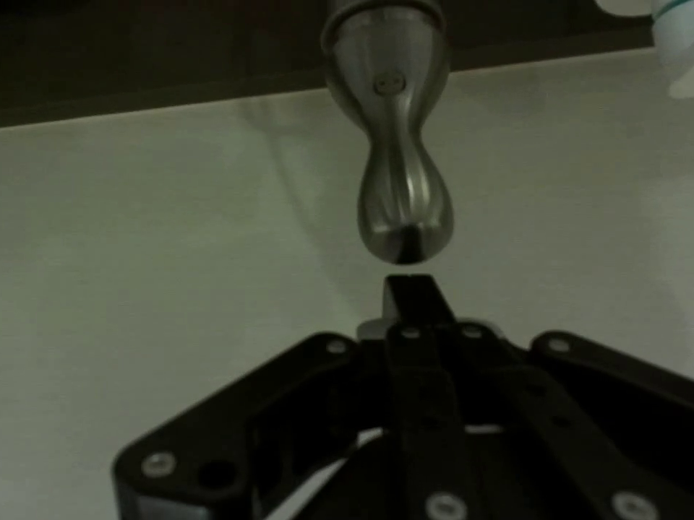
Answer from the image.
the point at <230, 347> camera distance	13 inches
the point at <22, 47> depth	13 inches
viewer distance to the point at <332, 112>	13 inches
